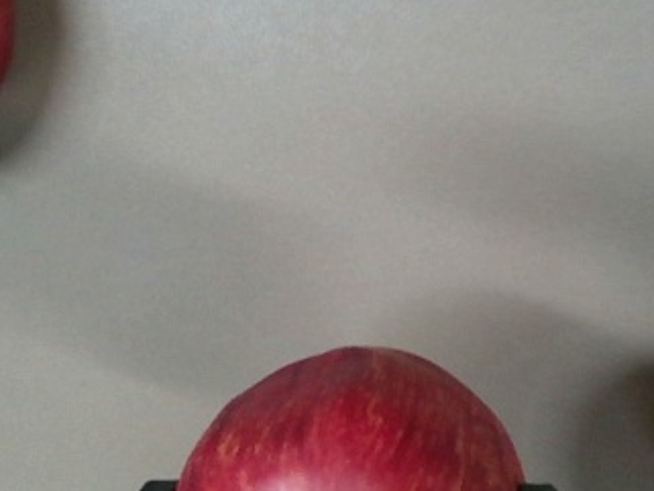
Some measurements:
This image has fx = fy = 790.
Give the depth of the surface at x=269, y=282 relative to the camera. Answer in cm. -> 27.8 cm, roughly.
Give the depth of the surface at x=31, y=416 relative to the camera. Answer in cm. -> 30.9 cm, roughly.
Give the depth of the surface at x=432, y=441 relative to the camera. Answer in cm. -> 13.5 cm, roughly.
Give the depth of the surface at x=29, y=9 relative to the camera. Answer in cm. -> 27.1 cm, roughly.
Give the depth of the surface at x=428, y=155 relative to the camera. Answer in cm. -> 25.8 cm, roughly.
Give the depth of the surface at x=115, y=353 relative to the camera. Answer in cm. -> 29.6 cm, roughly.
